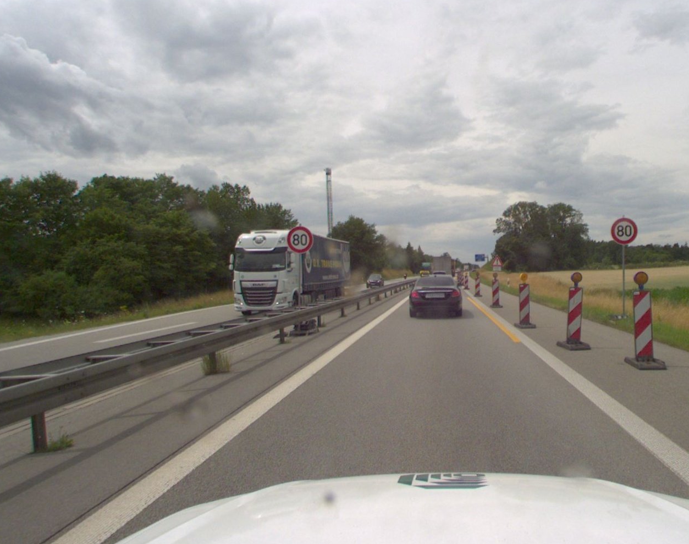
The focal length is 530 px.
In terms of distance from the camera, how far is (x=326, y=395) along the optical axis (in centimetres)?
687

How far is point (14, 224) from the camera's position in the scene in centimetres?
5786

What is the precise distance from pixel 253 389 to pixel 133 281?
172 ft

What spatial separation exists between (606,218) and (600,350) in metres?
5.91

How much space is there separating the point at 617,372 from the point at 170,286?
63.8 m

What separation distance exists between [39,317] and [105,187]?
787 inches

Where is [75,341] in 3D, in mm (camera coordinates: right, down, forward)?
(-7581, 2001, 17091)

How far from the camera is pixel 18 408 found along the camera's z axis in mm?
5057

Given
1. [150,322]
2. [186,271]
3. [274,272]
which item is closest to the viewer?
[150,322]

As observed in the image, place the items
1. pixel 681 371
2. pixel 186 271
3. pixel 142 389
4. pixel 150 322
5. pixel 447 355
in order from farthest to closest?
pixel 186 271
pixel 150 322
pixel 447 355
pixel 142 389
pixel 681 371

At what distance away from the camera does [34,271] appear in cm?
5953

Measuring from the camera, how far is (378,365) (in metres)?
8.85

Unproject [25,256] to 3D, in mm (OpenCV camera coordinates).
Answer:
(-31180, -1480, 59922)

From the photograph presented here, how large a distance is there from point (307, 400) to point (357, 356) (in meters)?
3.35

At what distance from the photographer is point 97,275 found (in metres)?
54.4

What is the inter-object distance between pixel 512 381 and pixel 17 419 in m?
5.45

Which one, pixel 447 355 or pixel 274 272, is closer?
pixel 447 355

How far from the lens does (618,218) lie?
13699 mm

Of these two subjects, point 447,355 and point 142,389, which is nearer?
point 142,389

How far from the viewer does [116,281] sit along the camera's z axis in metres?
56.7

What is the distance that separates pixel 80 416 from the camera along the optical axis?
7347mm

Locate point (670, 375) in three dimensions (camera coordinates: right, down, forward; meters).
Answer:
(4.63, 1.46, 6.89)
